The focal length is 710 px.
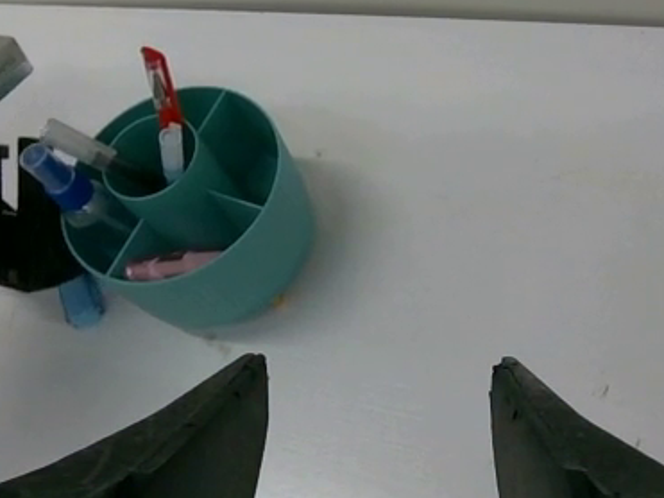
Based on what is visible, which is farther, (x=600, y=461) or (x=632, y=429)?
(x=632, y=429)

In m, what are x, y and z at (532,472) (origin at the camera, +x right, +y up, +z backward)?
(0.029, -0.032, -0.097)

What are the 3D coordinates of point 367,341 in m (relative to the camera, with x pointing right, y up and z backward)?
(0.024, -0.062, -0.468)

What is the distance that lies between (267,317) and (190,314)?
0.060 metres

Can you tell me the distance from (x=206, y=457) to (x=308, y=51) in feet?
1.788

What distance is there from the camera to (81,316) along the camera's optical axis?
52.6cm

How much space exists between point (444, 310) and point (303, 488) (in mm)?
145

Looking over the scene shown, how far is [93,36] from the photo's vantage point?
698mm

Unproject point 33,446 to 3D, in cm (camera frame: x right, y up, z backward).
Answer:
(-20.5, -13.7, -49.9)

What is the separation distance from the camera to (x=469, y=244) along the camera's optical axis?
48.1 centimetres

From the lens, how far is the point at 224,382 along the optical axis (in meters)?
0.128

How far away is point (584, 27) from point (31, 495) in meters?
0.557

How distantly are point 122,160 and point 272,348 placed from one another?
0.155m

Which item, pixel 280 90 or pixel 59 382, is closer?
pixel 59 382

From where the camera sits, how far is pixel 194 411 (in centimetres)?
11.1

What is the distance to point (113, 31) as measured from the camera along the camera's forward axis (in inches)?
27.33

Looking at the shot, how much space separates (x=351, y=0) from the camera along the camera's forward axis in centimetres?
61.3

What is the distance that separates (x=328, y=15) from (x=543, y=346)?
0.357 metres

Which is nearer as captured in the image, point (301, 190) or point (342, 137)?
point (301, 190)

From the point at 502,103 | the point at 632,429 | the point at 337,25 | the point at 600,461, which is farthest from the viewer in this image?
the point at 337,25

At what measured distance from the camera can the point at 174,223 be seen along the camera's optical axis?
44.4cm

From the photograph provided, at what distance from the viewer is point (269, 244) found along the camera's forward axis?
0.442m

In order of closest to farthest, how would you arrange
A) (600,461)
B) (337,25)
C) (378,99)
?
(600,461)
(378,99)
(337,25)
